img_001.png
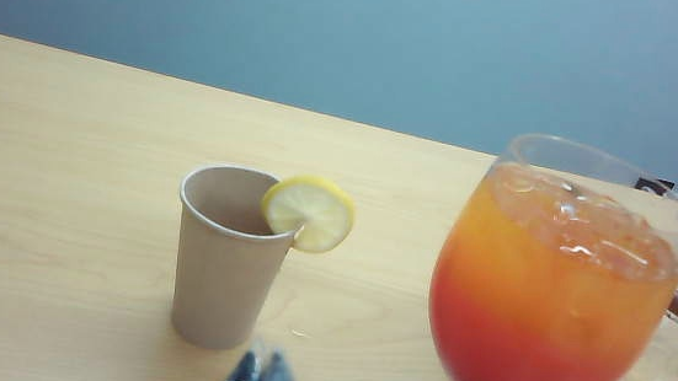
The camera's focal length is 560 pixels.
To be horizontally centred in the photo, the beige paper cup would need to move right.
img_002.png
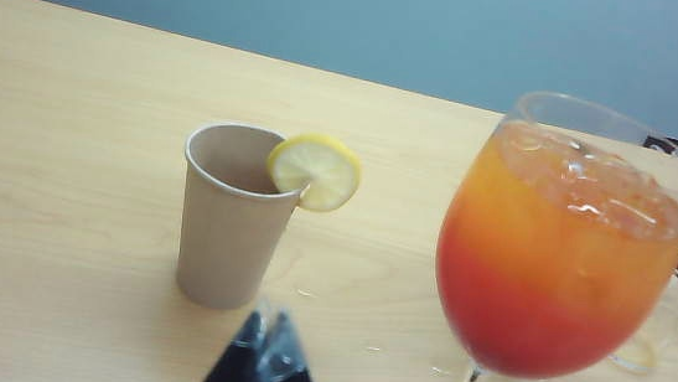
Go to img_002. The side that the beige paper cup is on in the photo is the left.
